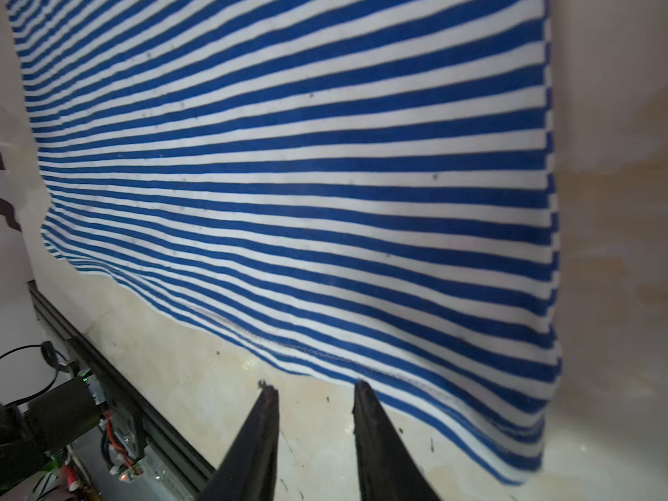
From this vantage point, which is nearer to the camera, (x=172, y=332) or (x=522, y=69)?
(x=522, y=69)

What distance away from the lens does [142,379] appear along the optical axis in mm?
285

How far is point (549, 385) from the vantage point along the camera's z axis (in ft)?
0.299

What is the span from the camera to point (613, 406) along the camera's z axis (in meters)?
0.087

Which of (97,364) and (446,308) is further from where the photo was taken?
(97,364)

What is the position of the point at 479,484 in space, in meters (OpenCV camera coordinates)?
(0.055, 0.083, 0.115)

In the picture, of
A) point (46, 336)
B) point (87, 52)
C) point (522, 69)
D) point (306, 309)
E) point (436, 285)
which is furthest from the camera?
point (46, 336)

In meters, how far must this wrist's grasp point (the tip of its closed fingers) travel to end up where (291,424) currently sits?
0.089

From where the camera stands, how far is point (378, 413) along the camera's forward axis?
80 millimetres

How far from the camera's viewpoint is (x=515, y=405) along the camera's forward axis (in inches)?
3.78

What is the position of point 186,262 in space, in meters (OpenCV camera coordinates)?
(-0.097, 0.007, 0.179)

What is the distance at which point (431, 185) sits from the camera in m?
0.094

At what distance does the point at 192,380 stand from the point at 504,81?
0.258 metres

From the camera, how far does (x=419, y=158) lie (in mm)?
92

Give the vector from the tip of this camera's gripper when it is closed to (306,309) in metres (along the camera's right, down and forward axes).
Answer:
(-0.006, -0.021, 0.040)

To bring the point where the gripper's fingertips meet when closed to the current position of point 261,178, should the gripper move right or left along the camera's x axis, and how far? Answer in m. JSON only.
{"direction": "left", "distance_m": 0.026}

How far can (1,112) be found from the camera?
333 mm

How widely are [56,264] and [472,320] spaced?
49.8cm

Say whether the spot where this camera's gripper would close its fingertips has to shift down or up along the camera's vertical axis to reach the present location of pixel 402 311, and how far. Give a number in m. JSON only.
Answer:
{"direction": "up", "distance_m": 0.025}

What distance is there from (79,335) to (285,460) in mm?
385

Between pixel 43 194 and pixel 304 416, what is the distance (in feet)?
1.282

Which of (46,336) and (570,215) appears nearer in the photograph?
(570,215)

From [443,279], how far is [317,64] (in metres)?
0.085

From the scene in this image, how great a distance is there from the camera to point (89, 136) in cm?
20.7

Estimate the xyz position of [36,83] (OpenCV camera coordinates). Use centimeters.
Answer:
(-28.1, -14.7, 24.0)

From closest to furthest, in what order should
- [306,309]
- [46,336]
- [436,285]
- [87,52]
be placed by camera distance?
[436,285], [306,309], [87,52], [46,336]

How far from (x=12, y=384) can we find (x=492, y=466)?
800mm
